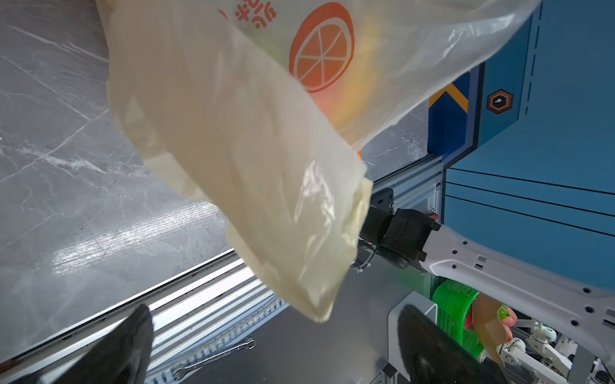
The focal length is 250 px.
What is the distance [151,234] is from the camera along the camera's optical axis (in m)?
0.293

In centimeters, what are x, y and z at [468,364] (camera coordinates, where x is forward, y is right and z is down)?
(7.4, 4.0, 4.1)

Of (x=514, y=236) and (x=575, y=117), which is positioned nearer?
(x=575, y=117)

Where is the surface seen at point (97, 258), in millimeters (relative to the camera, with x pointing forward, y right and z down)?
(263, -237, 70)

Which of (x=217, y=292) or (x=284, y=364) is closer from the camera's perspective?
(x=217, y=292)

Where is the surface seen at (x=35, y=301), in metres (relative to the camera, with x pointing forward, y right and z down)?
(0.236, -0.282, 0.107)

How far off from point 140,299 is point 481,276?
1.398 feet

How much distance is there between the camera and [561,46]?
0.485m

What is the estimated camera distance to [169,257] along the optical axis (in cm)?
31.4

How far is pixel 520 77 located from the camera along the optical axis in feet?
1.760

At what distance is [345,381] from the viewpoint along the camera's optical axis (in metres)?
0.644

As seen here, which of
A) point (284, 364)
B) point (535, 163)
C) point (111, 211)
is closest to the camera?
point (111, 211)

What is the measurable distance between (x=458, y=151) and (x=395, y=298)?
38.3 centimetres

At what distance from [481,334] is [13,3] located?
1111 millimetres

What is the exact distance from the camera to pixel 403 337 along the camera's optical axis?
100 millimetres

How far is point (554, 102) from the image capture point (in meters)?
0.516

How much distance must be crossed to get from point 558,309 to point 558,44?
1.422ft

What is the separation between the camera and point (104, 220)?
0.259 meters

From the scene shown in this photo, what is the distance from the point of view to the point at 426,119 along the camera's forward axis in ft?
2.026

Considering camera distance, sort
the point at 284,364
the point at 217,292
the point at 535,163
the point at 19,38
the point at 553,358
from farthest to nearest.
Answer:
the point at 553,358, the point at 535,163, the point at 284,364, the point at 217,292, the point at 19,38

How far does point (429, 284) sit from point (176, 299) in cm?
72.8

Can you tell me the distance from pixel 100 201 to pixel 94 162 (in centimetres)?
4.1

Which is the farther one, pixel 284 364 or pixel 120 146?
pixel 284 364
